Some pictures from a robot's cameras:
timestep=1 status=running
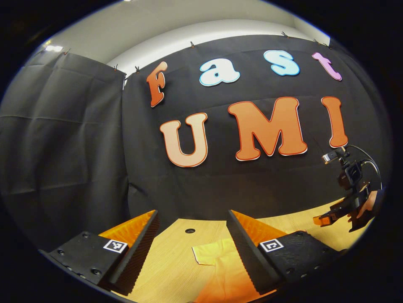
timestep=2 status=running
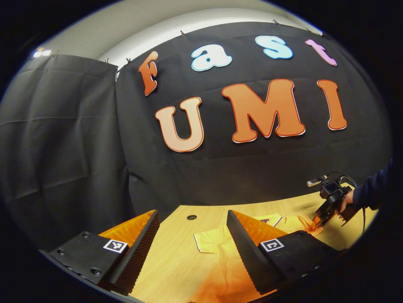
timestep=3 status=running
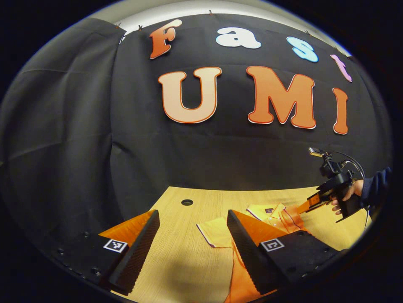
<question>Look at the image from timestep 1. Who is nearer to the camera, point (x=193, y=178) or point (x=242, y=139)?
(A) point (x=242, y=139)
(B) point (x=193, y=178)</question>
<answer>(A)</answer>
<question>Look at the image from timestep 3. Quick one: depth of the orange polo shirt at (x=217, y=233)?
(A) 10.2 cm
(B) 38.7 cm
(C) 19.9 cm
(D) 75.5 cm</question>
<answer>(B)</answer>
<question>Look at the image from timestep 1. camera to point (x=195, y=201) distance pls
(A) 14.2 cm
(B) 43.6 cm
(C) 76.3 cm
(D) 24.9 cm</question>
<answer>(C)</answer>
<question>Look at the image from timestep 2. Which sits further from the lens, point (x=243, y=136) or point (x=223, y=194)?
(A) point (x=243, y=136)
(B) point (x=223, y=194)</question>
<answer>(B)</answer>
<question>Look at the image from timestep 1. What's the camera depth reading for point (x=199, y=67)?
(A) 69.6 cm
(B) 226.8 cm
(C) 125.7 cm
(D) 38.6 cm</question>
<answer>(A)</answer>
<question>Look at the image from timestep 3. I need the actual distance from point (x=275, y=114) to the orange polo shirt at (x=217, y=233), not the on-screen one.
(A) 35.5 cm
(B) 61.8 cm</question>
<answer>(B)</answer>
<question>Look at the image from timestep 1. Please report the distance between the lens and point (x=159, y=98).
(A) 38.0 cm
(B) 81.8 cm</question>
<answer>(B)</answer>
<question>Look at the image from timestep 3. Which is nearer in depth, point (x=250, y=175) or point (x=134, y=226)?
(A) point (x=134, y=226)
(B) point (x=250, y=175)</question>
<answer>(A)</answer>
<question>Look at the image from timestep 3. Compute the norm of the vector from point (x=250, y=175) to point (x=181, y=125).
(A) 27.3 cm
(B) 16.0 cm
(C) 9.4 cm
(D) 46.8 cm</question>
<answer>(D)</answer>
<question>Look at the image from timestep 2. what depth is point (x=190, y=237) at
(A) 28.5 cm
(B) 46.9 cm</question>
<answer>(B)</answer>
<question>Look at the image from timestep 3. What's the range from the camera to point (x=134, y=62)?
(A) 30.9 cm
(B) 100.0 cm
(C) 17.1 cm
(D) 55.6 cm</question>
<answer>(D)</answer>
